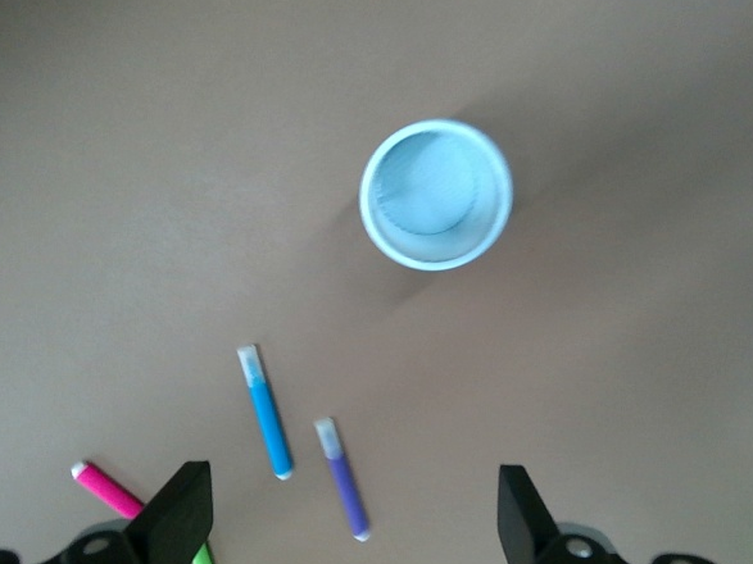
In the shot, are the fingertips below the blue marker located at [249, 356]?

Yes.

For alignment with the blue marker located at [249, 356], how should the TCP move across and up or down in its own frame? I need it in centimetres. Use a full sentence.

Aligning the claw with the blue marker located at [249, 356] in the gripper's frame takes 11.3 centimeters left and 2.6 centimeters down.

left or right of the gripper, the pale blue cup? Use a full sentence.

Relative to my fingers, the pale blue cup is on my right.

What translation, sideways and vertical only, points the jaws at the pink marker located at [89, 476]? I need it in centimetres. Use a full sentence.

To center the pink marker located at [89, 476] on the tool axis, the gripper moves 27.7 centimeters left and 14.8 centimeters down.

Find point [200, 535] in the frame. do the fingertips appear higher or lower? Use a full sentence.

The fingertips are higher in the frame.

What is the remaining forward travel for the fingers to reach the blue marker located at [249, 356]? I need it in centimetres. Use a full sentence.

The along-axis distance from the fingertips to the blue marker located at [249, 356] works out to 27.1 centimeters.

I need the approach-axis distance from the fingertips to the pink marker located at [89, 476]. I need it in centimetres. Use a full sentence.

The along-axis distance from the fingertips to the pink marker located at [89, 476] works out to 29.4 centimeters.

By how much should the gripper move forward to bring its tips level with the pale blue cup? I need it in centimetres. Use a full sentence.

The axial distance from the jaws to the pale blue cup is 23.8 centimeters.

